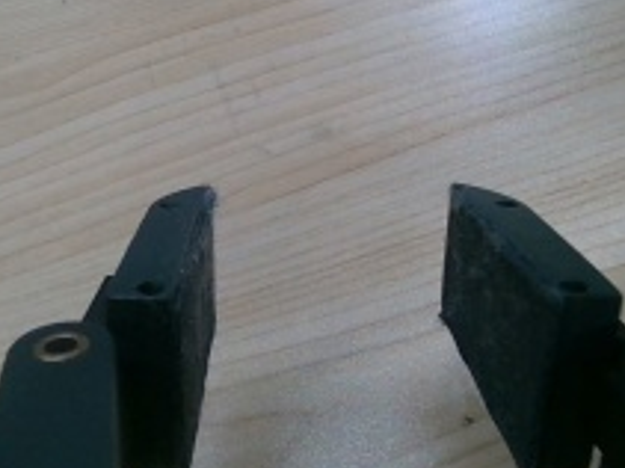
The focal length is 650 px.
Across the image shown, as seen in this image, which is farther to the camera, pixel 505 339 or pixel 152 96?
pixel 152 96

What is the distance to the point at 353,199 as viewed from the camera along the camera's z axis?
16.0 cm

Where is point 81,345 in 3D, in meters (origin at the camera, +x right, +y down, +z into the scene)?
(-0.025, 0.012, 0.069)

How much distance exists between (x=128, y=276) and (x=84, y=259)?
84mm

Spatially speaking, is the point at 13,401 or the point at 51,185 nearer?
the point at 13,401

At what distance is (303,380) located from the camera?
0.439 ft

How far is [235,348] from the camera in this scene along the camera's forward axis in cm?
13.9

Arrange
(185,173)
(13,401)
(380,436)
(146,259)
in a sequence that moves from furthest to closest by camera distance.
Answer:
(185,173) > (380,436) > (146,259) > (13,401)

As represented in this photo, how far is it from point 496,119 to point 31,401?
0.143m

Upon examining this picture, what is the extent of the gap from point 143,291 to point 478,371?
5.5 cm

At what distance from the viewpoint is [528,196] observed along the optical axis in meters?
0.157

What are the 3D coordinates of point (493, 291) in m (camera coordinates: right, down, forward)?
(0.024, 0.008, 0.090)

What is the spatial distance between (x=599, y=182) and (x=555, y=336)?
0.314ft

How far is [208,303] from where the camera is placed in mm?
101

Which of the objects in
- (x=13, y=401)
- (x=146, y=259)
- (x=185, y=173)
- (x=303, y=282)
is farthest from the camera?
(x=185, y=173)

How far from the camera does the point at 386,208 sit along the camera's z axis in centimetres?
15.8

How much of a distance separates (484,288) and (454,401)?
44 millimetres

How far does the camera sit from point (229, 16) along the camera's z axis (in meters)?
0.206

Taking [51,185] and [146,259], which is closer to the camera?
[146,259]

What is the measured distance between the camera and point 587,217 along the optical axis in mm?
153

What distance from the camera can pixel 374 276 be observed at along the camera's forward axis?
14.7 centimetres

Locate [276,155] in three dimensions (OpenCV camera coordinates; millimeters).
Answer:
(-10, -21, 170)
